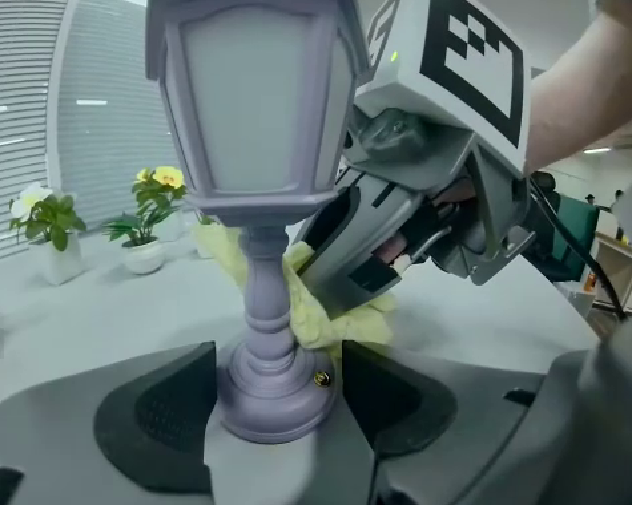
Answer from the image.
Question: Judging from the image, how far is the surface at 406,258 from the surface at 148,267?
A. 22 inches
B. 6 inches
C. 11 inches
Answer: C.

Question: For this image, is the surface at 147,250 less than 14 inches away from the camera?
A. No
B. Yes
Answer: B.

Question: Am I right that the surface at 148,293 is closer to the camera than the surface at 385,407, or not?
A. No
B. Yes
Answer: A.

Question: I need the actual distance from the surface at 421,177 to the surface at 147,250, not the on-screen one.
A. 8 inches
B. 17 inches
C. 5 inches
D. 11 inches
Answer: D.

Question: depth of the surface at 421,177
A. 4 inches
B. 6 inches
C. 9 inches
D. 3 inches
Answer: D.

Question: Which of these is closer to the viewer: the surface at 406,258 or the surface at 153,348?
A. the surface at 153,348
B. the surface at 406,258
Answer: B.

